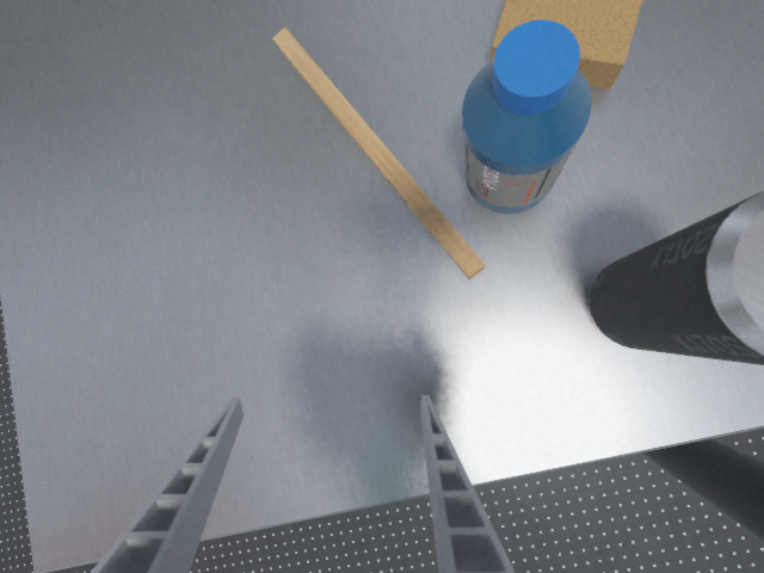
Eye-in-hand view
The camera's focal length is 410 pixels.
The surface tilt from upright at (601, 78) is 0°.
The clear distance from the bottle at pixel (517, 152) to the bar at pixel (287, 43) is 2.3 centimeters.
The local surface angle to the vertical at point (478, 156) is 1°.
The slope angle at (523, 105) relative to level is 90°.
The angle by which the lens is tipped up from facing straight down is 14°.
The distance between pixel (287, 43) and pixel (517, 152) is 19.7 centimeters.
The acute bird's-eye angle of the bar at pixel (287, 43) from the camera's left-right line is 53°.
